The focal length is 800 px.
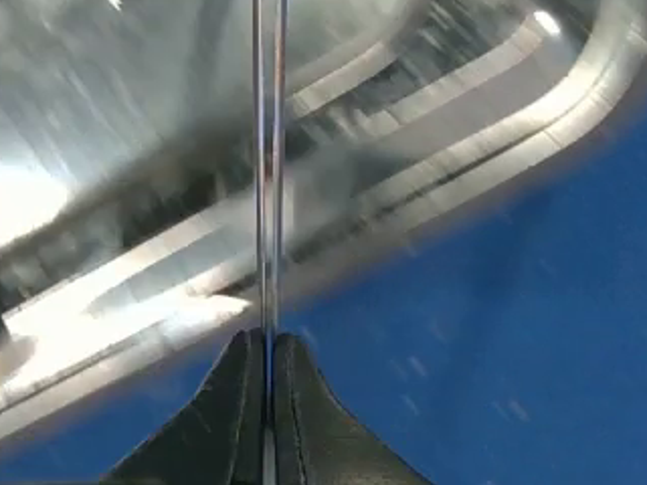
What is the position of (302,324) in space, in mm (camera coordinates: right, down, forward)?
(-5, 19, 185)

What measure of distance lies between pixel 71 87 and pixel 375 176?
0.065 metres

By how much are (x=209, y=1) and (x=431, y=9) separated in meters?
0.044

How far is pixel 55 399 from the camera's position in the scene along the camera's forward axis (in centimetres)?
18.2

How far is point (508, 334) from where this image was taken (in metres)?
0.192

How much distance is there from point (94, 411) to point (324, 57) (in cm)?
9.9

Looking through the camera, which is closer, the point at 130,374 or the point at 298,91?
the point at 298,91

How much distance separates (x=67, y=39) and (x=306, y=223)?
0.062 metres

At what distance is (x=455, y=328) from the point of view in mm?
190

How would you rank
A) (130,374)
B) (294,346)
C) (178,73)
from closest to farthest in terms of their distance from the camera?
(294,346) < (178,73) < (130,374)

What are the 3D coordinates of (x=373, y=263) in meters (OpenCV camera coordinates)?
(0.011, 0.005, 0.179)

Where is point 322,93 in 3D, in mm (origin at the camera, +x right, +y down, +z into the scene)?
(0, -30, 163)

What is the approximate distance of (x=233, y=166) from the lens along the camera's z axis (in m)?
0.167

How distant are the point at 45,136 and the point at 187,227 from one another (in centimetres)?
3.5

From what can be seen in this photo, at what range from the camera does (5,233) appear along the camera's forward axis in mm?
167

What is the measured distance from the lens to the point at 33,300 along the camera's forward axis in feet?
0.569

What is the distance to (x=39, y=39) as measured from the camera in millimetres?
153

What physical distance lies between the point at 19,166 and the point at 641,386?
157mm

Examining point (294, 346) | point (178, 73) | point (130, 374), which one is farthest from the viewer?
point (130, 374)

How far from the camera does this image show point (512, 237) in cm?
18.2

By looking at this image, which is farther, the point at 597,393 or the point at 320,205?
the point at 597,393

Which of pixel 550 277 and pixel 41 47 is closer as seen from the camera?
pixel 41 47

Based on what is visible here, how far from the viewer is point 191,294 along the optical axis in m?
0.177
